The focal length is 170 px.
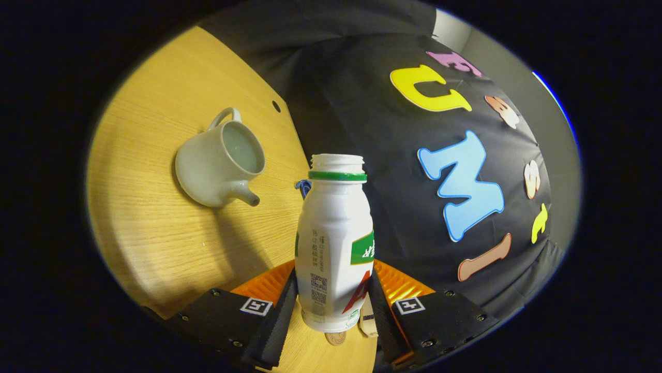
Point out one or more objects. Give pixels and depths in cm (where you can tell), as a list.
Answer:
- small round coaster (335,338)
- teapot (220,165): 10.7 cm
- water bottle (333,243)

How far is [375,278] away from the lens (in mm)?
101

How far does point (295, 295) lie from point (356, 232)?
0.259 ft

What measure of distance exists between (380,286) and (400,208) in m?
0.423

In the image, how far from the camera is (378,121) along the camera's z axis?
49.4 centimetres

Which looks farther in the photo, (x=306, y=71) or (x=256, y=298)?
(x=306, y=71)

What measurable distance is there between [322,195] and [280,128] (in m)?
0.474

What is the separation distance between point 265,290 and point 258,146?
147 mm

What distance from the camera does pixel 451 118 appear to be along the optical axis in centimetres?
42.7

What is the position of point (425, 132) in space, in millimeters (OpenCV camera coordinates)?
(310, -217, 452)

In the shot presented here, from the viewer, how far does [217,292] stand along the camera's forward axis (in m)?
0.060

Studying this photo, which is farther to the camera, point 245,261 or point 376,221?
point 376,221

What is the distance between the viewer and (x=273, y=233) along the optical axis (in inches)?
9.74

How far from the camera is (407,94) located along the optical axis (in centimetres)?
46.5

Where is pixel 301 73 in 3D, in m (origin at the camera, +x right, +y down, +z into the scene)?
(-0.121, -0.532, 0.500)

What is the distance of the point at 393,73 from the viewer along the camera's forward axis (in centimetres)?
47.1

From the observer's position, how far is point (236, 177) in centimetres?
12.0

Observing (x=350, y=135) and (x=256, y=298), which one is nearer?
(x=256, y=298)
